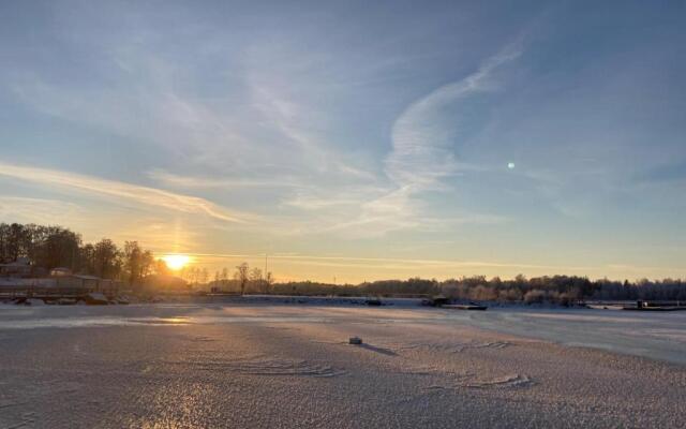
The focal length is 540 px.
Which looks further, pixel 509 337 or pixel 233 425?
pixel 509 337

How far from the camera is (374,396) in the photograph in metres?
10.4

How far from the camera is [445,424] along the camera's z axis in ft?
27.7

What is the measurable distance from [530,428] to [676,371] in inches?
359

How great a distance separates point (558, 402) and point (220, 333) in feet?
51.7

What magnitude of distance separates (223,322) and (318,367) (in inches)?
698

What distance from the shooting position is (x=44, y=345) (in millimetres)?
16766

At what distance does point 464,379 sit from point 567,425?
4095 mm

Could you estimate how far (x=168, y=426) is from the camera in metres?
8.06

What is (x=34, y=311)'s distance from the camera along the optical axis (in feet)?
124

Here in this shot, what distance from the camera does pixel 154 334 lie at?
70.2 feet

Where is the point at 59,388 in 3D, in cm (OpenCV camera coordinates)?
(-547, 336, 1039)

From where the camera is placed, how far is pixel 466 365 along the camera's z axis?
586 inches

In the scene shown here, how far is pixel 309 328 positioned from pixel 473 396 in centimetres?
1683

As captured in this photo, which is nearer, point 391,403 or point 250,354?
point 391,403

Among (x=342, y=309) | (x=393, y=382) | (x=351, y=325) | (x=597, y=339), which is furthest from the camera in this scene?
(x=342, y=309)

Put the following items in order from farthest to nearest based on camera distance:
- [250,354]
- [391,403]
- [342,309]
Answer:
[342,309], [250,354], [391,403]

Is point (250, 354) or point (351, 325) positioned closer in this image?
point (250, 354)

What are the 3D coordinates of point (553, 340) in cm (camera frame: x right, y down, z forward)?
(929, 555, 2373)

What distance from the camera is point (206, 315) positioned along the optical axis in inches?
1453

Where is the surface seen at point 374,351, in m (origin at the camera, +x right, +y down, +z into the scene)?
(1.03, 4.47, 17.61)

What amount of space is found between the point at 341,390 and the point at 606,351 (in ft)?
42.4

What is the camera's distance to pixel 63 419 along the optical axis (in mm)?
8172
